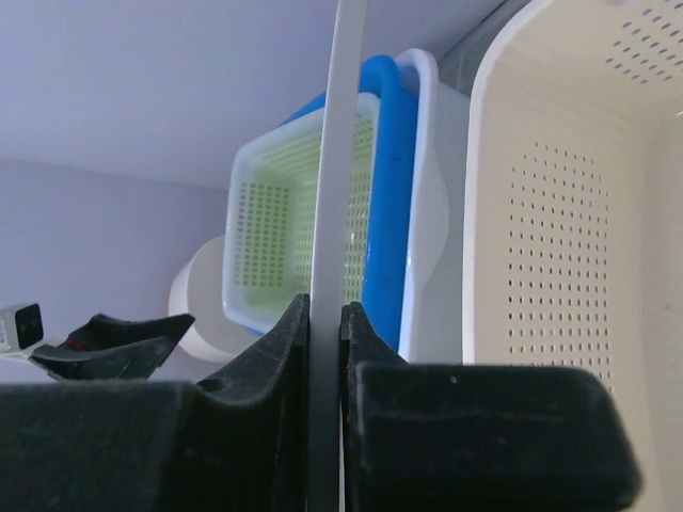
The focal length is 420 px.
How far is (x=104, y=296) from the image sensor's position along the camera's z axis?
0.849m

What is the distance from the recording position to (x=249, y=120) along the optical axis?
72.6cm

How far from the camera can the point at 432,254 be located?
354mm

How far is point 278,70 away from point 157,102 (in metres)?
0.222

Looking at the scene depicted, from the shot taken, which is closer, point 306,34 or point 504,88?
point 504,88

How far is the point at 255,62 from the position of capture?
582 mm

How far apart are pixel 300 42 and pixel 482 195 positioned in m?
0.394

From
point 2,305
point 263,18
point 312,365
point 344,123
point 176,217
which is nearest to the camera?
point 312,365

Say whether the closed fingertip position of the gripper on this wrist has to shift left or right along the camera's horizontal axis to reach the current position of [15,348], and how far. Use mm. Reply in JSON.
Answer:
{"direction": "left", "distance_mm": 326}

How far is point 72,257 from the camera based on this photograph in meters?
0.836

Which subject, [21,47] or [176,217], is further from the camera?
[176,217]

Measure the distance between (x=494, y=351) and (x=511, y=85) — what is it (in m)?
0.174

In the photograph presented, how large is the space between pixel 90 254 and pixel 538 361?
2.856 ft

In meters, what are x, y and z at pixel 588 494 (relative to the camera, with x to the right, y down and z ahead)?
(0.017, 0.017, 0.030)

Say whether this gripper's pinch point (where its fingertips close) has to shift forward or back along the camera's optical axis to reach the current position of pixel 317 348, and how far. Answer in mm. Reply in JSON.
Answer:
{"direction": "back", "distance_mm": 52}

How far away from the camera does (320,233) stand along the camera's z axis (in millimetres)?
109

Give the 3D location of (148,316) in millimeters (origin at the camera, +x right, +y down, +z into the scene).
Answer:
(-424, 134, 882)

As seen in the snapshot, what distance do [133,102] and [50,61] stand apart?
0.389 ft

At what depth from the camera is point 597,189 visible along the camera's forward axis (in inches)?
13.00

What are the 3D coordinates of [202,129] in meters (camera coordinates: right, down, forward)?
(-0.265, -0.222, 0.753)

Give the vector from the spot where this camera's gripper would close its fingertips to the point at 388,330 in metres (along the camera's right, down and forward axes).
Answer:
(0.037, 0.049, 0.210)

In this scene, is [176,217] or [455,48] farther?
[176,217]

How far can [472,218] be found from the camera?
10.02 inches

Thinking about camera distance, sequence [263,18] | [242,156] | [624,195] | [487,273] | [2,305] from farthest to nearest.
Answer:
[2,305] > [242,156] > [263,18] > [624,195] > [487,273]

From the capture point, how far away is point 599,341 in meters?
0.329

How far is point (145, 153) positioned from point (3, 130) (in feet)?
0.745

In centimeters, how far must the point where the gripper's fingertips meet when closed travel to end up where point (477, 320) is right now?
14.3
